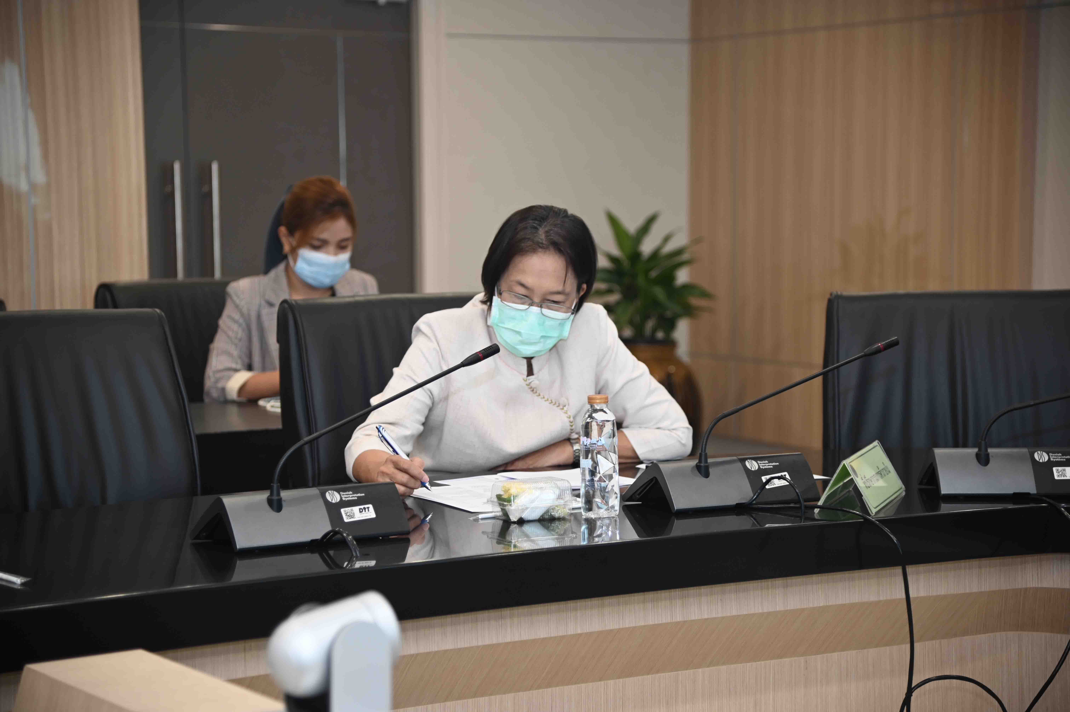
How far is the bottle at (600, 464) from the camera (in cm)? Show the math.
Endpoints: (598, 394), (601, 517)
Real size: about 18.0 cm
Size in the image = sqrt((601 - 598)^2 + (517 - 394)^2) = 123 px
Focal length: about 2520 px
Depth = focal length * real size / size in the image = 2520 * 18.0 / 123 = 368.8 cm
